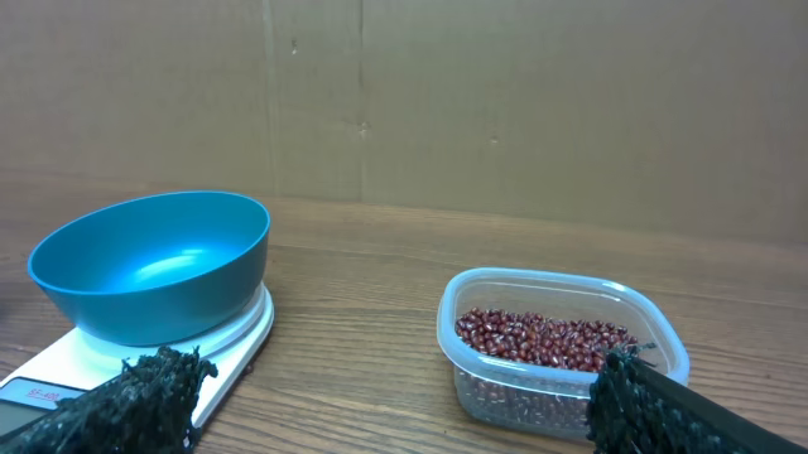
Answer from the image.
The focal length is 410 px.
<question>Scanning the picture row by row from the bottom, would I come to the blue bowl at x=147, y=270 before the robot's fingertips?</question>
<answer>No.</answer>
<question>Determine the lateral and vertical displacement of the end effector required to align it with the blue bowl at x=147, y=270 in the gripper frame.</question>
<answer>Left by 23.5 centimetres, down by 12.3 centimetres.</answer>
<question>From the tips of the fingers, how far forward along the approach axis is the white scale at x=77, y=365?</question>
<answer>15.7 centimetres.</answer>
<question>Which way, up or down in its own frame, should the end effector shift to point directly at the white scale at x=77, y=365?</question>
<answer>Down.</answer>
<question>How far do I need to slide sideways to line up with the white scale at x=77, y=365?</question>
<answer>Left by 24.1 centimetres.</answer>
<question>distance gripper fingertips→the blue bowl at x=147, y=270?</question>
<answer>36.5 centimetres.</answer>
